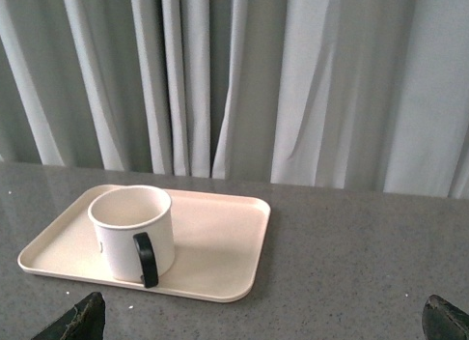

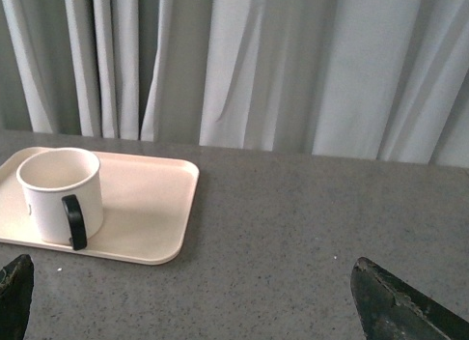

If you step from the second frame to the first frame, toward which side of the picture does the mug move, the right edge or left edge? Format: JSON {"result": "right edge"}
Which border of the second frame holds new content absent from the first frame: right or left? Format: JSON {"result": "right"}
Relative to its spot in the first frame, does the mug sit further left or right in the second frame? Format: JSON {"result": "left"}
